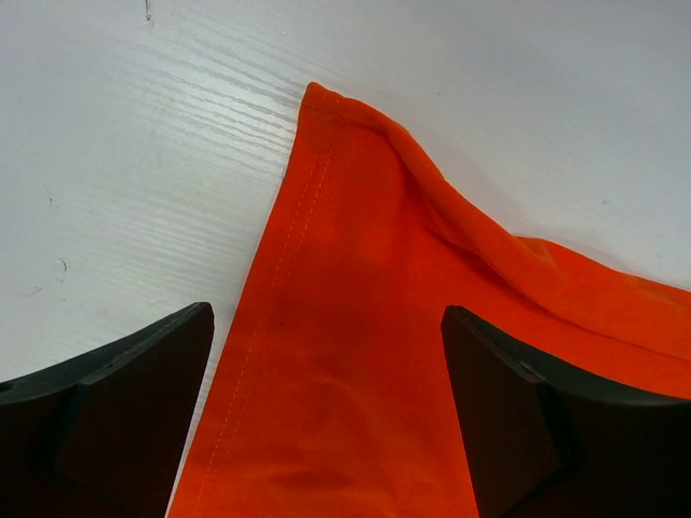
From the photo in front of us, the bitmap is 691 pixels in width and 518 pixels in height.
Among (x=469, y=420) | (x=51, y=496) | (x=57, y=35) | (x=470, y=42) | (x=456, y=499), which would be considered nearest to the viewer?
(x=51, y=496)

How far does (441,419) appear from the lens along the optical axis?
0.691ft

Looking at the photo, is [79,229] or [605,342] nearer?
[79,229]

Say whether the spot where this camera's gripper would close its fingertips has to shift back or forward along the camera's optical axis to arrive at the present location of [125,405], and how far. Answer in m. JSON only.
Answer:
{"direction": "back", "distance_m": 0.058}

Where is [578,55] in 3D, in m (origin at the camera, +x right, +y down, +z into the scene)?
(0.113, -0.101, 0.199)

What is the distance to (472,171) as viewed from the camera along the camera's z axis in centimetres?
19.9

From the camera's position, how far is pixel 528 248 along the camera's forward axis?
18.1 centimetres

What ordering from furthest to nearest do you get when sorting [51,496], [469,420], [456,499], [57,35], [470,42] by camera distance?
[456,499] > [470,42] > [57,35] > [469,420] > [51,496]

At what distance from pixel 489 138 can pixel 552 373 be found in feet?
0.47

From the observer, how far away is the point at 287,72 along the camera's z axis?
0.18 metres

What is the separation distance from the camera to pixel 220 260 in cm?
18.7

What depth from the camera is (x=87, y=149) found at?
17.4 centimetres

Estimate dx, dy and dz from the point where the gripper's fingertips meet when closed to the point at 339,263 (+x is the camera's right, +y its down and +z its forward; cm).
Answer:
(0.5, -1.8, 4.3)

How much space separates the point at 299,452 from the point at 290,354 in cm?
4.9

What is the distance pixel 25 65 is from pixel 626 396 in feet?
0.73

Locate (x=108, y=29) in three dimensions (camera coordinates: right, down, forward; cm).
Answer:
(-9.5, -9.6, 16.9)

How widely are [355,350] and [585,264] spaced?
0.387 ft

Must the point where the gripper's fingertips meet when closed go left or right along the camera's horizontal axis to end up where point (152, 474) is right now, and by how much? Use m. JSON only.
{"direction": "left", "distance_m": 0.042}

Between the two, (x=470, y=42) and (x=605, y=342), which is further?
(x=605, y=342)

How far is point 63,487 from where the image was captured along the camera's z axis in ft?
0.24

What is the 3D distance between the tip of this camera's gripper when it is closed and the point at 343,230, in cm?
5.3

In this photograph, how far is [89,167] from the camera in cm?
17.5

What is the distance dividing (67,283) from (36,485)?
13.4 centimetres

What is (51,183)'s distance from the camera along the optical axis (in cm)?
17.3

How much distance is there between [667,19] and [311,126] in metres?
0.18

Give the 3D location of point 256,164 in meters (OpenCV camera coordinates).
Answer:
(-0.037, -0.044, 0.184)

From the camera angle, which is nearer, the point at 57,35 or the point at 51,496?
the point at 51,496
